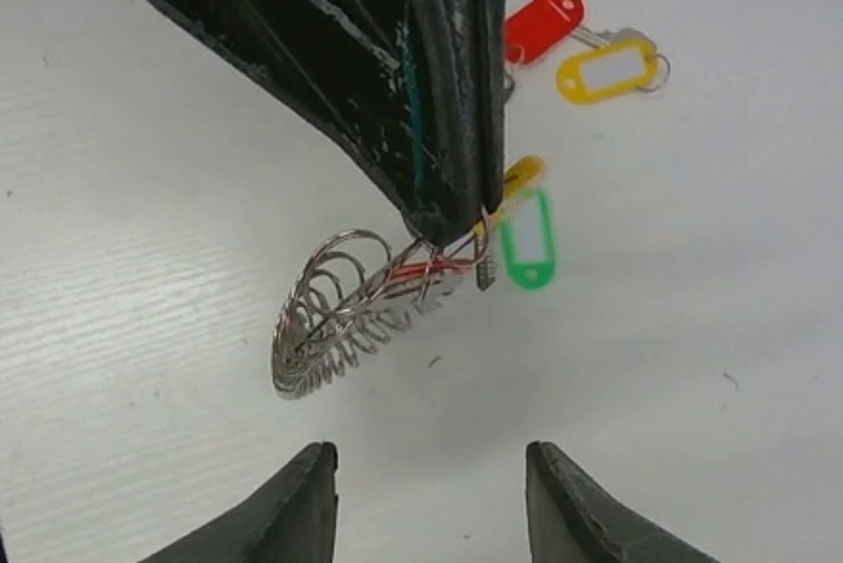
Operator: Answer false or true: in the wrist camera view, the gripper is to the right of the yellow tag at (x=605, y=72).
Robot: false
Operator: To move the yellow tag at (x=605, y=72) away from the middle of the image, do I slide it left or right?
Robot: right
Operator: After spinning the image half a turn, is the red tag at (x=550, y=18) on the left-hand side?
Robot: yes
